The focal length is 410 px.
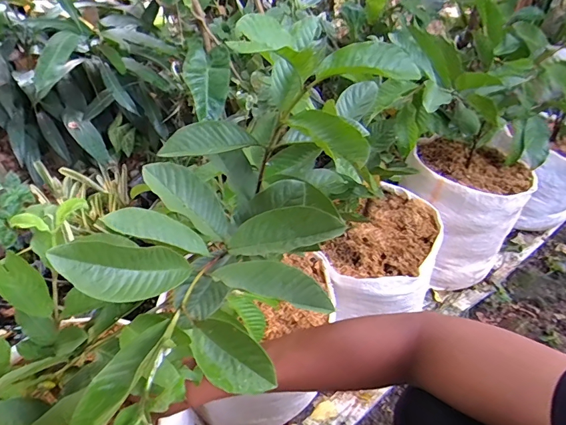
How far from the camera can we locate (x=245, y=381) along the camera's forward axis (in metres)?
0.282

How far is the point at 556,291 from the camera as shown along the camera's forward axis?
1.002m

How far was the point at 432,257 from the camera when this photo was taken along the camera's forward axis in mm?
742

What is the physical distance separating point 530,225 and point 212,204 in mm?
1060

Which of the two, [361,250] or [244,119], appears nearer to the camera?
[361,250]

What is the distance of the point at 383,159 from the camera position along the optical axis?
737mm

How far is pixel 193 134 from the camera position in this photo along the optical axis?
0.428m

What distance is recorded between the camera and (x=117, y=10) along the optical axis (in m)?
1.137

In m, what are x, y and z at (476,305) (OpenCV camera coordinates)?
(0.458, 0.218, 0.959)

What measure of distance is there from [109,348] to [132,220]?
166 mm

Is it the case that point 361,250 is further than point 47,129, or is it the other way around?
point 47,129

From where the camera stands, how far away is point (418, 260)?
73.3 cm

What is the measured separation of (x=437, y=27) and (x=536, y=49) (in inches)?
63.32

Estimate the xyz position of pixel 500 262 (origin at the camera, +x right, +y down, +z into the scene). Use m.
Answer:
(0.569, 0.130, 1.061)

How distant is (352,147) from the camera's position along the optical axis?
1.182 ft

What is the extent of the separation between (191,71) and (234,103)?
130mm

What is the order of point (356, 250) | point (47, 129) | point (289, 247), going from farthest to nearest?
point (47, 129) > point (356, 250) > point (289, 247)

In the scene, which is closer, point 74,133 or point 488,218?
point 488,218

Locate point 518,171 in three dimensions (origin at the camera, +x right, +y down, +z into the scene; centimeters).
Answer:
(53.9, -9.4, 92.9)

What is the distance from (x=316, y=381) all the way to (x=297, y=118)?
273 mm

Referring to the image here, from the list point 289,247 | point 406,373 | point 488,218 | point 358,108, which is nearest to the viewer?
point 289,247

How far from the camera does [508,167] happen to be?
37.12 inches

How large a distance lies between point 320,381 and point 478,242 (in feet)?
2.034
